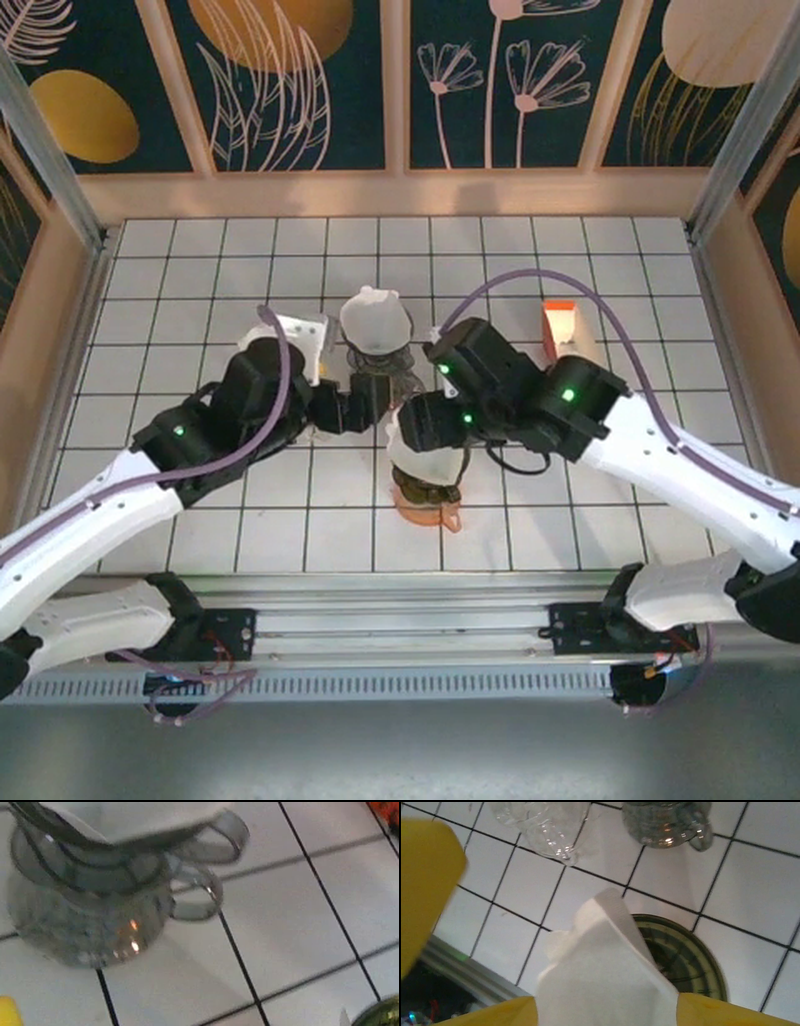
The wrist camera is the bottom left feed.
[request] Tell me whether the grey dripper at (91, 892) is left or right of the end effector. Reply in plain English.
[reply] The side of the gripper that the grey dripper at (91, 892) is on is the left.
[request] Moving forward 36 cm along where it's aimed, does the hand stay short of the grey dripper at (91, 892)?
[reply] no
